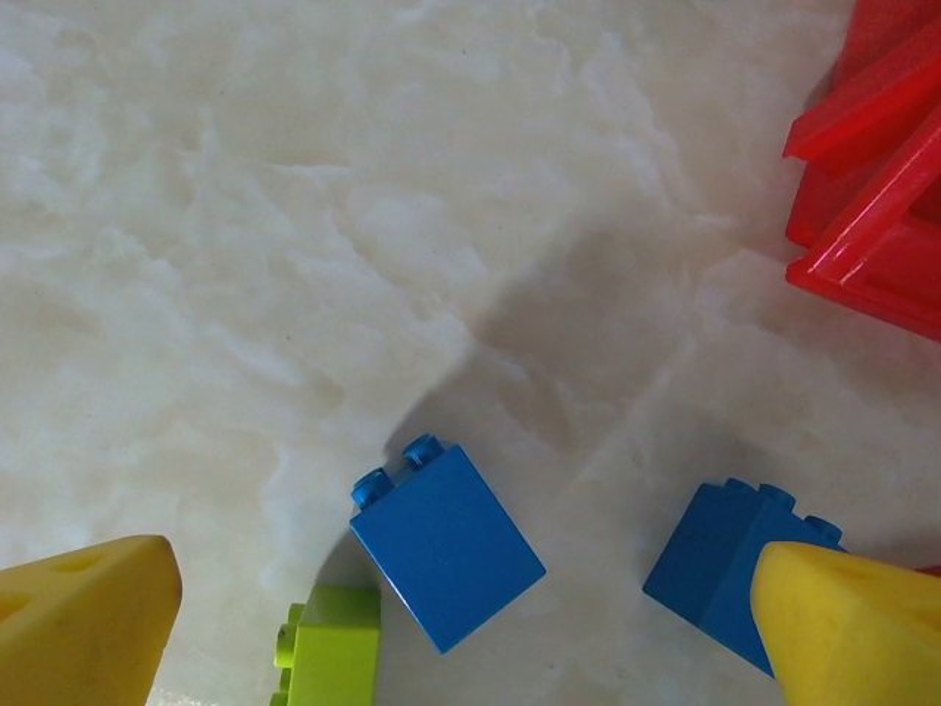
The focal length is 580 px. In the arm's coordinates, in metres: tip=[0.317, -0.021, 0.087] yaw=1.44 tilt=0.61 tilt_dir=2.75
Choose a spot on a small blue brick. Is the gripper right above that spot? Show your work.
Small blue brick: at (444, 546)
Where the gripper would land: (431, 526)
Offset right in the picture: about 0.003 m
Offset up in the picture: about -0.005 m
Picture right, in the arm's axes = (cos(yaw), sin(yaw)) = (cos(1.44), sin(1.44)) = (0.130, 0.991)
Picture up, in the arm's axes = (-sin(yaw), cos(yaw)) = (-0.991, 0.130)
Move = offset right * picture right + offset up * picture up = 0.003 * (0.130, 0.991) + (-0.005) * (-0.991, 0.130) = (0.005, 0.002) m
Goal = tip + move = (0.317, -0.021) + (0.005, 0.002) = (0.322, -0.019) m
Length of the move = sqrt(0.005^2 + 0.002^2) = 0.005 m
Lined up (within 0.02 m)? 0.005 < 0.02, so yes
